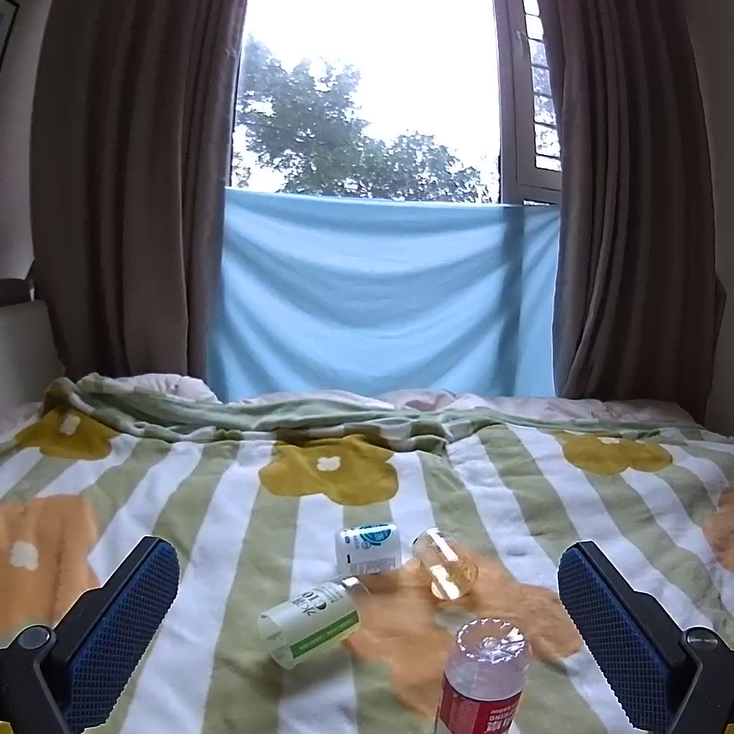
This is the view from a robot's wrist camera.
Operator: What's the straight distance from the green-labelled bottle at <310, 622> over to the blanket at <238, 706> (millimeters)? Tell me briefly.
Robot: That's roughly 108 millimeters.
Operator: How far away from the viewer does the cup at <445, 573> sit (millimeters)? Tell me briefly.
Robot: 505 millimeters, roughly.
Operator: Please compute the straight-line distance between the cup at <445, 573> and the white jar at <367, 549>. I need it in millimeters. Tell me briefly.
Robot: Approximately 97 millimeters.
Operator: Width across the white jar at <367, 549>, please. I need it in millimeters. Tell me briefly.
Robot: I'd put it at 78 millimeters.
